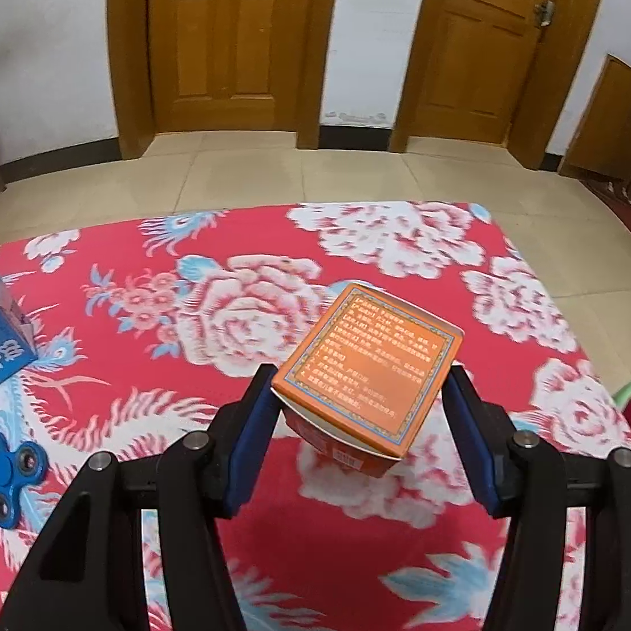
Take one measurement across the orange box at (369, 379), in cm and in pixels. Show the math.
Real span: about 4.3 cm
Endpoints: (300, 344), (428, 410)
Apparent span = sqrt((428 - 300)^2 + (410 - 344)^2) = 144 px
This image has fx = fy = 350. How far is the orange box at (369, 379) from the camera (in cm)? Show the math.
Distance = focal length * real span / apparent span = 350 * 4.3 / 144 = 10.5 cm
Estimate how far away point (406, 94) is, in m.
1.458
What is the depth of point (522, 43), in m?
1.534
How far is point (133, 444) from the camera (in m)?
0.156
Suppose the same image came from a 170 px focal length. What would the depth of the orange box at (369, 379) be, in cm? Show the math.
Distance = focal length * real span / apparent span = 170 * 4.3 / 144 = 5.1 cm
